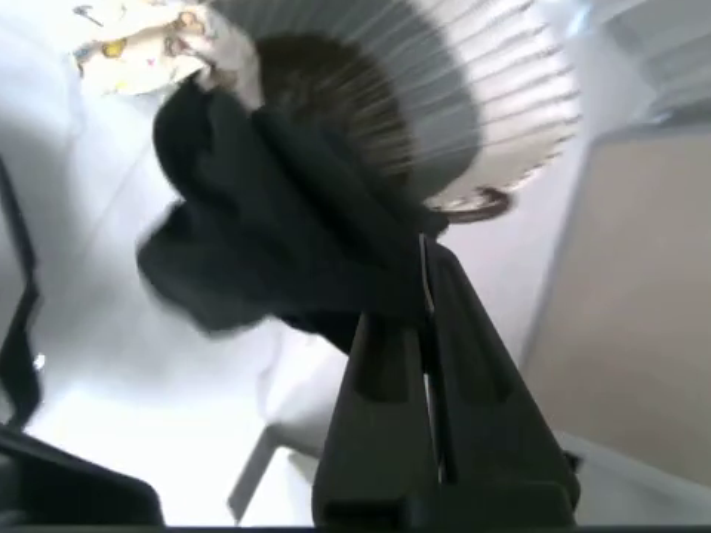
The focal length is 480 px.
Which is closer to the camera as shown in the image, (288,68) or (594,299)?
(288,68)

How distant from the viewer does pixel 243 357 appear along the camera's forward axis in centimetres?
88.6

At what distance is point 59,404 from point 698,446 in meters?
1.100

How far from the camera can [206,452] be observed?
0.864m

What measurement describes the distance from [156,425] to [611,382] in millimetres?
912

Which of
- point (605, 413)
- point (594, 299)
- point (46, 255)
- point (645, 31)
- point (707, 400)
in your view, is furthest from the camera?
point (645, 31)

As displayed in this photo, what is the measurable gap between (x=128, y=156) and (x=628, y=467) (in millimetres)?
1083

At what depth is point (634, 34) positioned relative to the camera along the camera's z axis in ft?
4.306

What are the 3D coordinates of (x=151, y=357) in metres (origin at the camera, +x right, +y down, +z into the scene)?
(-0.342, 0.153, 0.819)

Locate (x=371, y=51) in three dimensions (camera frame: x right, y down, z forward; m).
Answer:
(0.026, -0.350, 0.778)

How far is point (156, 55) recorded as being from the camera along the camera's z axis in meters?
0.374

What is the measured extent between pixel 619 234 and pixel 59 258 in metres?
1.165

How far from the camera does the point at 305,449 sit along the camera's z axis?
94.5 cm

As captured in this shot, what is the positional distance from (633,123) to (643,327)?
71.8 centimetres

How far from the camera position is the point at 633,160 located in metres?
1.189

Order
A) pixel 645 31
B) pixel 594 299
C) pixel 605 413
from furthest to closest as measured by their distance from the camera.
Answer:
pixel 645 31, pixel 594 299, pixel 605 413

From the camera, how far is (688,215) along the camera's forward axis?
102.7 cm

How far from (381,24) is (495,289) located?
675 mm

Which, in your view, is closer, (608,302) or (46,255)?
(46,255)

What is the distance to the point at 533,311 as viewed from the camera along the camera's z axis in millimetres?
1218

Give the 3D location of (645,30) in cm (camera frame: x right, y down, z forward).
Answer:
(80.1, -65.4, 128.7)

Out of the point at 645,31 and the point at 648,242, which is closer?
the point at 648,242

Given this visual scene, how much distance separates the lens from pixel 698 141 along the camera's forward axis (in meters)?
1.076
